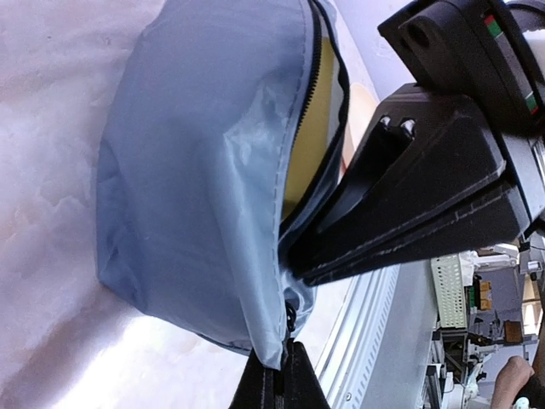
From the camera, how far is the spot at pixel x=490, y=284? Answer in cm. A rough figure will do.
317 cm
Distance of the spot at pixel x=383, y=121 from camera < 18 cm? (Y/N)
Y
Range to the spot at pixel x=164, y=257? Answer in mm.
94 mm
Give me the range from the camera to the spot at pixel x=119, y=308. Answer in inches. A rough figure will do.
5 in
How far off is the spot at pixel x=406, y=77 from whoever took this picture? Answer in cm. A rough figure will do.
61 cm
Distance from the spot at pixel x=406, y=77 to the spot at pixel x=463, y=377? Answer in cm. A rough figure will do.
318 cm
